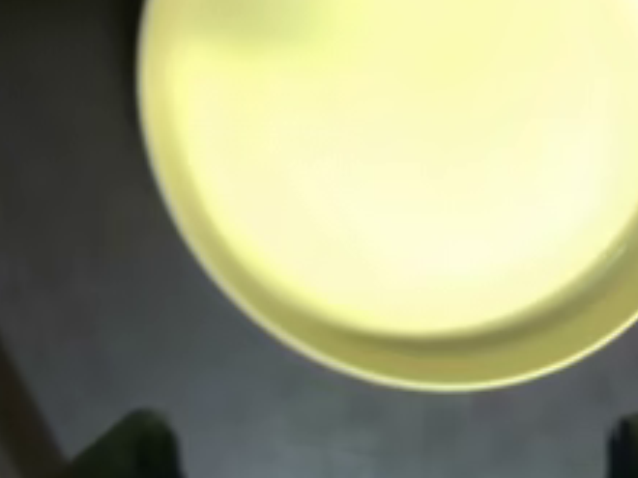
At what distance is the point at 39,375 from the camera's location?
0.924 feet

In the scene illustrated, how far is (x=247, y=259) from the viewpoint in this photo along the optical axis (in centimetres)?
28.8

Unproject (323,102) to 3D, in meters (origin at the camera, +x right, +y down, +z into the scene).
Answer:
(0.002, -0.043, 0.292)

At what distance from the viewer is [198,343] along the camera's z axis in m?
0.289

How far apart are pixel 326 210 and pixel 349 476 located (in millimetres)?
81

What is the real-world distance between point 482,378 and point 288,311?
0.063m

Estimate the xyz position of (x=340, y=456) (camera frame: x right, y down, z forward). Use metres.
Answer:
(0.007, 0.065, 0.296)

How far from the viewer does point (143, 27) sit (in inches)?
10.71

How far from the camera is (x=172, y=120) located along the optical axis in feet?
0.917

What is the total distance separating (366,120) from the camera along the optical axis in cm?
29.4

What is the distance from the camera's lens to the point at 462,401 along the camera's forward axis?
30.2 centimetres

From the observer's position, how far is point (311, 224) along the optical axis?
11.48 inches

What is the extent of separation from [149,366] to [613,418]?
5.86 inches

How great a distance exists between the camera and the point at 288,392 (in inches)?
11.54

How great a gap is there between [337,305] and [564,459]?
9.0 cm

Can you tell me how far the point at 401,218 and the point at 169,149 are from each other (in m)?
0.075

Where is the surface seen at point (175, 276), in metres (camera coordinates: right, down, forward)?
(-0.042, 0.010, 0.287)

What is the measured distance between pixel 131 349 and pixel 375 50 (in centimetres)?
11.7
